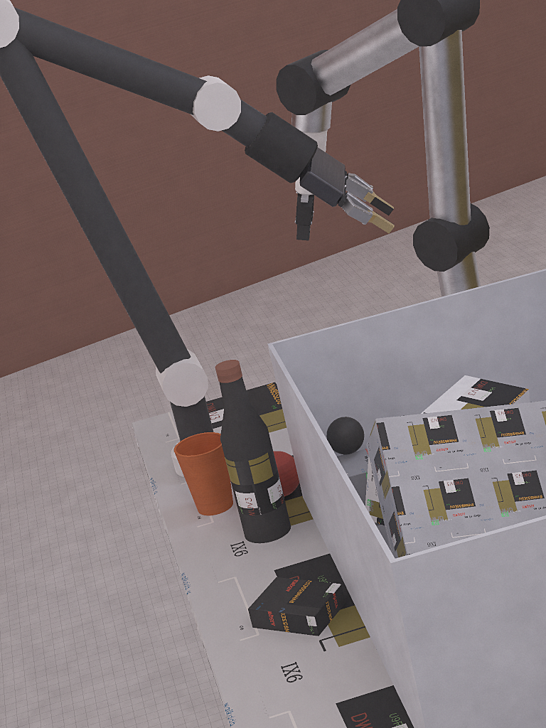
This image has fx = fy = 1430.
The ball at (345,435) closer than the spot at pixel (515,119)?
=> Yes
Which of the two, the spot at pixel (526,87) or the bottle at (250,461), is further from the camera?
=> The spot at pixel (526,87)
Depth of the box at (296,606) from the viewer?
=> 1.6 m
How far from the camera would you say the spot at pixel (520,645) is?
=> 1.3 m
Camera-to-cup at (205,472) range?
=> 1.8 m
